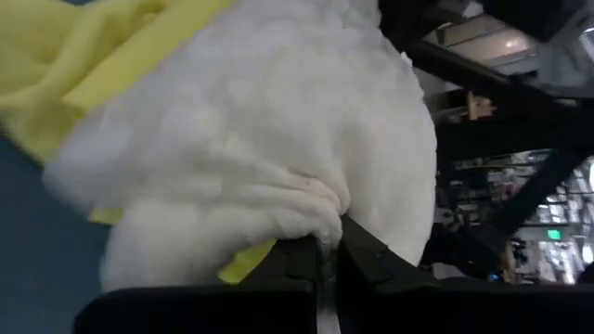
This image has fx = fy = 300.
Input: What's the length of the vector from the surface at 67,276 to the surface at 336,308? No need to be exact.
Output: ~14 centimetres
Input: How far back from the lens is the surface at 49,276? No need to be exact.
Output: I'd say 14 centimetres.
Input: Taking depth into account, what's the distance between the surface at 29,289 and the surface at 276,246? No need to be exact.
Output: 13 centimetres or so.
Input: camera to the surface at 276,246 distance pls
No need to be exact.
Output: Roughly 8 centimetres.
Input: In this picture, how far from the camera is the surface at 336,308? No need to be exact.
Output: It's 8 centimetres away.
